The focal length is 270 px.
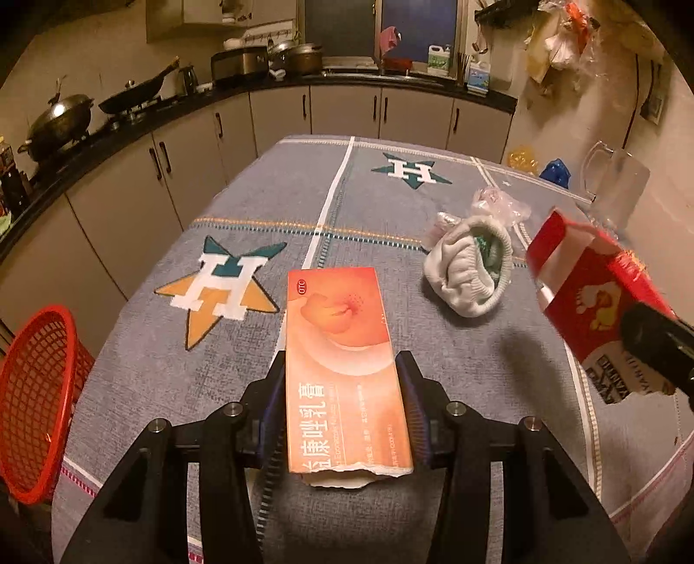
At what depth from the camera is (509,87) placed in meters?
0.937

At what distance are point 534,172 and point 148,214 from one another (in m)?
1.309

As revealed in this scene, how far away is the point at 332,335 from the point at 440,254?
3.58 inches

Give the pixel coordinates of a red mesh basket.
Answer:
(37, 399)

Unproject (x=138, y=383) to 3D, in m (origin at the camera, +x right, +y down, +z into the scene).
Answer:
(-0.126, 0.058, 0.119)

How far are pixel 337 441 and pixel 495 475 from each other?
9.4cm

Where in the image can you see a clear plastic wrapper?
[499,204]

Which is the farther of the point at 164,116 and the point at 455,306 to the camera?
the point at 164,116

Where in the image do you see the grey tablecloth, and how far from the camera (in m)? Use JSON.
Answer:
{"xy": [269, 204], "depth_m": 0.251}

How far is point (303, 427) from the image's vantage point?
0.084 metres

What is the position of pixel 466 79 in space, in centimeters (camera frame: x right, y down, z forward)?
(77.4, -132.6, 116.9)

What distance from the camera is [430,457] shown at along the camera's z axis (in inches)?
2.48

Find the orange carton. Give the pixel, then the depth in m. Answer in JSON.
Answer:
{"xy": [343, 347], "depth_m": 0.110}

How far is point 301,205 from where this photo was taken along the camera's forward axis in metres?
0.249

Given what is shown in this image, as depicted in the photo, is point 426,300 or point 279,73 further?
point 279,73

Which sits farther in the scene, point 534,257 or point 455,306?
point 455,306

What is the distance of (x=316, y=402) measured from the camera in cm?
9.2

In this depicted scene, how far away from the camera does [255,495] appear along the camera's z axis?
0.091 meters

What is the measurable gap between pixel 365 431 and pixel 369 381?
0.069ft

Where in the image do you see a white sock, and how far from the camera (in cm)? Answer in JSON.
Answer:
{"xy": [471, 273], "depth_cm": 14.5}

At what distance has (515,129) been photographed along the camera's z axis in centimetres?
96.1

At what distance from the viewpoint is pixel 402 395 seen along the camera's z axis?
9.8cm
